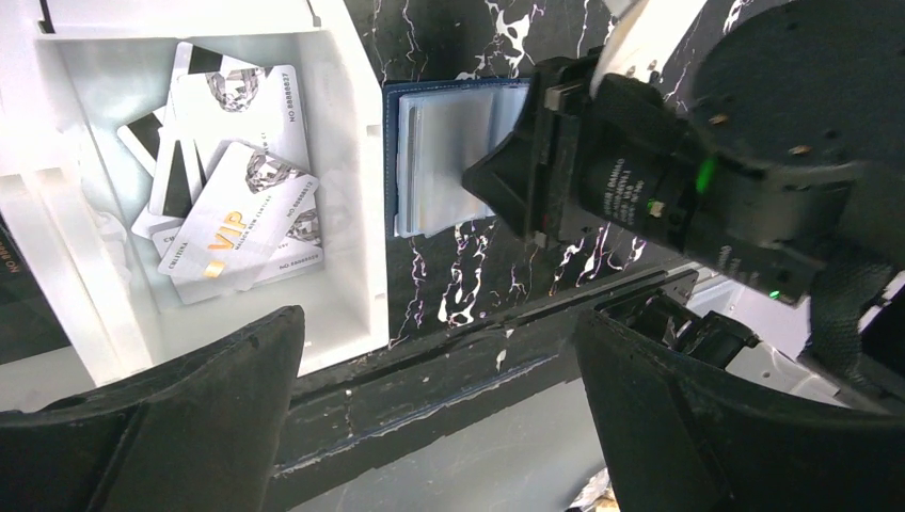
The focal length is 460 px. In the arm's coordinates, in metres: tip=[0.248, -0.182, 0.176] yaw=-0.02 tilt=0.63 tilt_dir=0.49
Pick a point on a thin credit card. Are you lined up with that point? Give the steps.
Thin credit card: pixel (177, 186)
Going straight down, the gripper lands at: (296, 168)
Gap right in the image ≈ -0.059 m
Gap up in the image ≈ 0.001 m
Image right, in the arm's axes = (cos(yaw), sin(yaw)) = (cos(-0.02), sin(-0.02)) = (1.000, -0.020)
Image up, in the arm's axes = (-sin(yaw), cos(yaw)) = (0.020, 1.000)
Move = gap right × image right + gap up × image up = -0.059 × (1.000, -0.020) + 0.001 × (0.020, 1.000) = (-0.059, 0.002) m
Target = tip + move = (0.248, -0.182) + (-0.059, 0.002) = (0.189, -0.180) m
Length of the move = √((-0.059)² + 0.002²) = 0.059 m
Lined up (within 0.02 m)? 0.059 ≥ 0.02, so no
